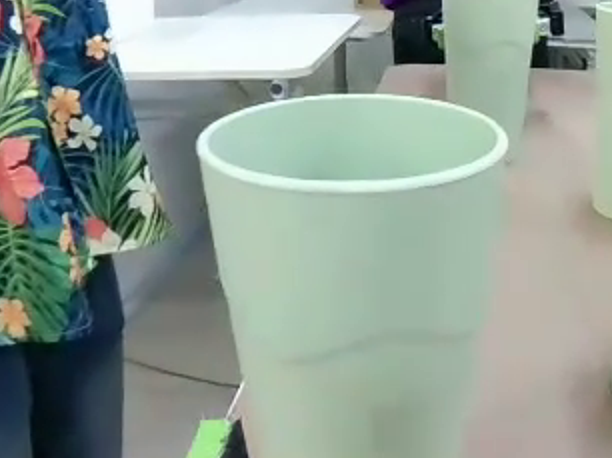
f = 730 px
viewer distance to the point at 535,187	58 cm
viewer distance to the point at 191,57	123 cm
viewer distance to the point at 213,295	232 cm
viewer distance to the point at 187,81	113 cm
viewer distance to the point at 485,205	19 cm
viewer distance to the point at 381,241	17 cm
